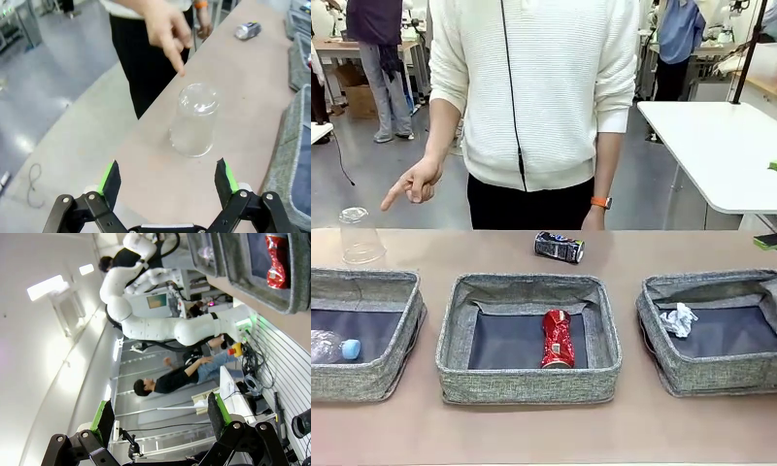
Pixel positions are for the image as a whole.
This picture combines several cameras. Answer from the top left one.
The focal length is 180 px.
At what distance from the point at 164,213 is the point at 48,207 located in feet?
4.206

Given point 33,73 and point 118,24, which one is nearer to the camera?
point 118,24

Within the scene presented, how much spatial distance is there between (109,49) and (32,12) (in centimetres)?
200.6

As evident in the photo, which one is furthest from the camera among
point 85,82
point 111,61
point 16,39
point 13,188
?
point 16,39

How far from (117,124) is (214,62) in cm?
113.0

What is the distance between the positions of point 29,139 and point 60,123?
0.381m

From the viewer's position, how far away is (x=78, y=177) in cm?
119.3

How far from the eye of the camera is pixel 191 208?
259mm

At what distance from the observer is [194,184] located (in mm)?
281

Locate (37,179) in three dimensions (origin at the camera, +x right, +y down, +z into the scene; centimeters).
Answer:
(-102.3, 51.1, 118.3)

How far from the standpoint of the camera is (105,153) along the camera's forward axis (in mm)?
1297

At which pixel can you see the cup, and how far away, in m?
[194,120], 0.247 m

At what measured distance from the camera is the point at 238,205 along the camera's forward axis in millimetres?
80

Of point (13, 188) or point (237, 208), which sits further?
point (13, 188)

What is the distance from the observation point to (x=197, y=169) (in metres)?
0.296

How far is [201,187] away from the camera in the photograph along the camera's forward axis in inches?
10.93

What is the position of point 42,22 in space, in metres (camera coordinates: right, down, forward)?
(-2.860, -2.393, 3.192)

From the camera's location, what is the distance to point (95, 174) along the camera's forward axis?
120.4 cm
